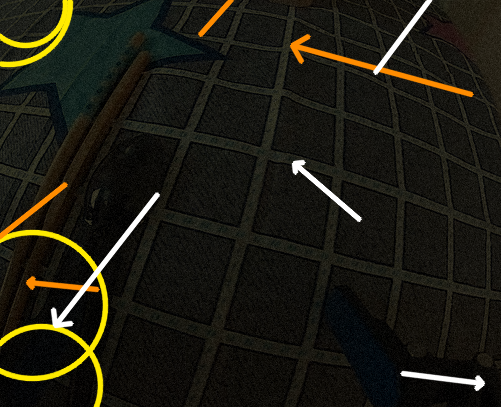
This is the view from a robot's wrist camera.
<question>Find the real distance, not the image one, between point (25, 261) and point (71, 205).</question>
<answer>Estimated: 0.037 metres.</answer>
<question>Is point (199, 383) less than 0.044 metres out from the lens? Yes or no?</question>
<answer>no</answer>
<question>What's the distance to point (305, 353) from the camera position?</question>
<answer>Its depth is about 0.107 metres.</answer>
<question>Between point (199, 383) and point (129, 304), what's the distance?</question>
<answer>Estimated: 0.044 metres.</answer>
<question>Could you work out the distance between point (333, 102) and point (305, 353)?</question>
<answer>About 0.135 metres, straight-line.</answer>
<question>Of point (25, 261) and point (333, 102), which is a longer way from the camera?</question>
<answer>Point (333, 102), I'd say.</answer>
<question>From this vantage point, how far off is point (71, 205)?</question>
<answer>I'd estimate 0.119 metres.</answer>
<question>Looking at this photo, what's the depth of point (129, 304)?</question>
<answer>The depth is 0.106 metres.</answer>
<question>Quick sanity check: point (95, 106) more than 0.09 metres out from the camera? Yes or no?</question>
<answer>yes</answer>
